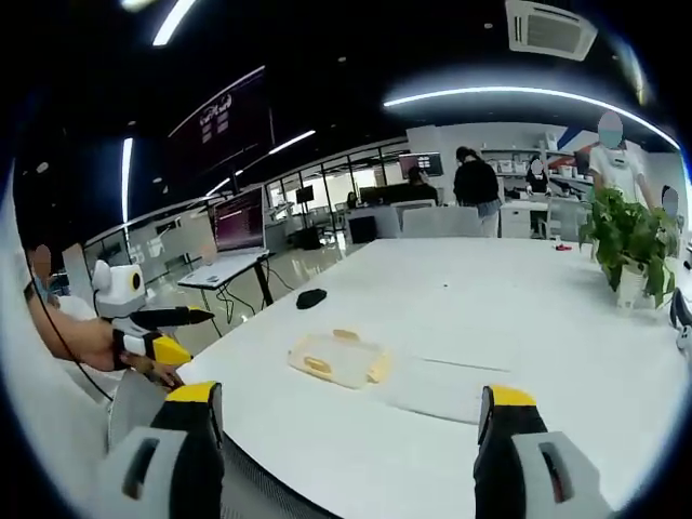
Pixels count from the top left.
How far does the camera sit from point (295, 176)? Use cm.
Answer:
540.4 centimeters
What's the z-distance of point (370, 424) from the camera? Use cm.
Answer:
26.4 centimeters
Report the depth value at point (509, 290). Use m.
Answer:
0.501 meters
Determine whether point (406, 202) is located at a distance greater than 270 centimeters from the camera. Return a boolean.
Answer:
False
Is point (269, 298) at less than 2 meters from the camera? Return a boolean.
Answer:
True
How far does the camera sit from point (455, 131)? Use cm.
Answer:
385.4 centimeters
